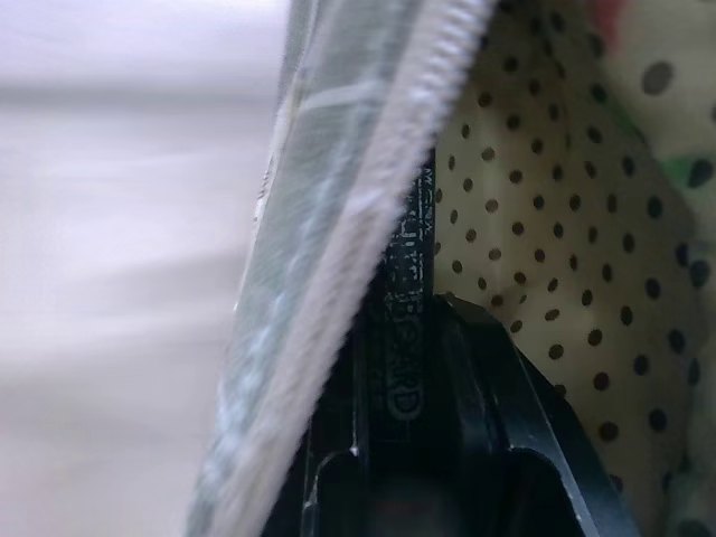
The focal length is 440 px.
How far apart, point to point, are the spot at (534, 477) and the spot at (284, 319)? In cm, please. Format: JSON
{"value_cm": 3.8}
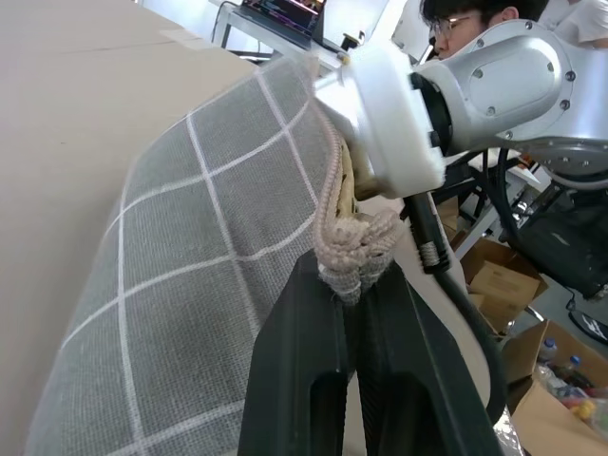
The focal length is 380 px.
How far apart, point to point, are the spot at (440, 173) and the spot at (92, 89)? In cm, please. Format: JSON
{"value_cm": 29.6}
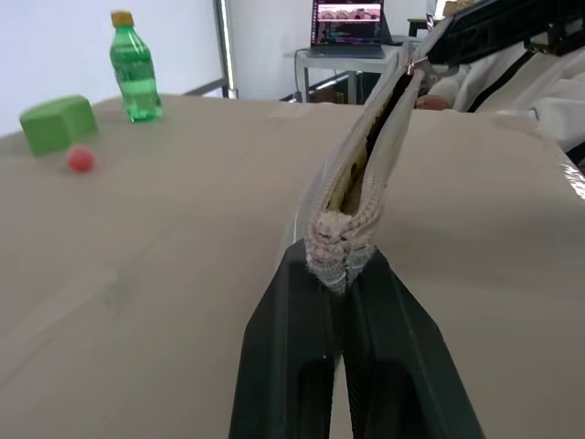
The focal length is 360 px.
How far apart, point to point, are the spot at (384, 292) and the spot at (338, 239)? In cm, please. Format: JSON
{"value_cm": 1.3}
